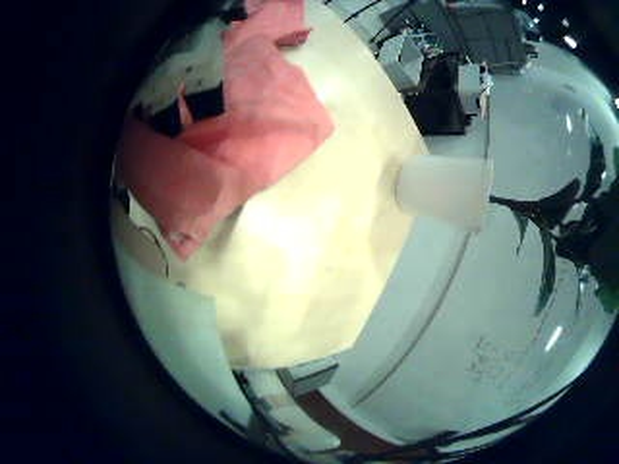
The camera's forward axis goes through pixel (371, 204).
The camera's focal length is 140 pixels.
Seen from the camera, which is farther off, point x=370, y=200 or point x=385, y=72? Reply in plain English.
Measured from the camera, the farther of point x=370, y=200 and point x=385, y=72 is point x=385, y=72.

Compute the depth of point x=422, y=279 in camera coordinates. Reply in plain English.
From the viewpoint of this photo, point x=422, y=279 is 782 millimeters away.

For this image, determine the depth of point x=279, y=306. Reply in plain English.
Relative to the camera, point x=279, y=306 sits at a depth of 197 millimeters.

